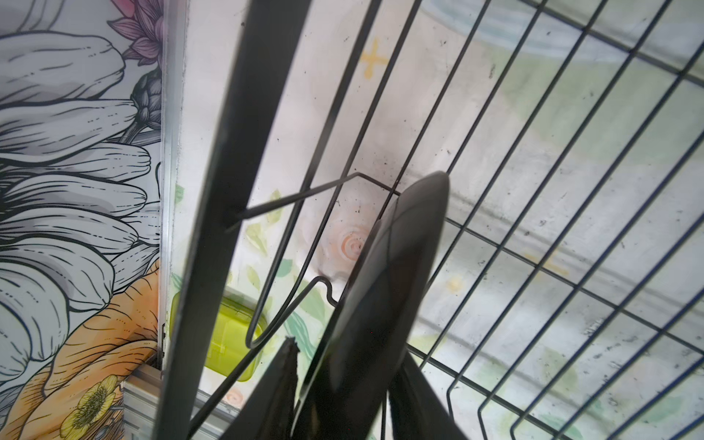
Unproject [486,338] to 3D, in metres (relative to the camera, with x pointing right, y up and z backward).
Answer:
(0.116, -0.096, -0.200)

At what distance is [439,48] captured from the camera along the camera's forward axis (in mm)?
161

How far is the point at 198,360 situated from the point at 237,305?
0.203 meters

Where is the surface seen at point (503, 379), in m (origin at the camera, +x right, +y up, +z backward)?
(0.134, -0.130, -0.205)

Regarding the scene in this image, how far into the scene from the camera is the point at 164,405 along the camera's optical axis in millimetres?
61

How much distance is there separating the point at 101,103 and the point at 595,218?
15.56 inches

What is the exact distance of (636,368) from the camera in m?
0.182

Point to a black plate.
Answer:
[384, 274]

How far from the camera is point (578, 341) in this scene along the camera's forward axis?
18.6cm

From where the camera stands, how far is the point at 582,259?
17.0 cm

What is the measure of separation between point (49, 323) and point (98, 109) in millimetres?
189

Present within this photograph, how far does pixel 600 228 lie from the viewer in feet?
0.536

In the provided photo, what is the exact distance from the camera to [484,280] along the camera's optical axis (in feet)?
0.623

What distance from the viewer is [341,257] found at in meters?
0.214

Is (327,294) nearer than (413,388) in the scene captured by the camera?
No

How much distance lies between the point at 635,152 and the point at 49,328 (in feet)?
1.560

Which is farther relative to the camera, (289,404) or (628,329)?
(628,329)

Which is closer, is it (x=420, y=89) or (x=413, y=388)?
(x=413, y=388)
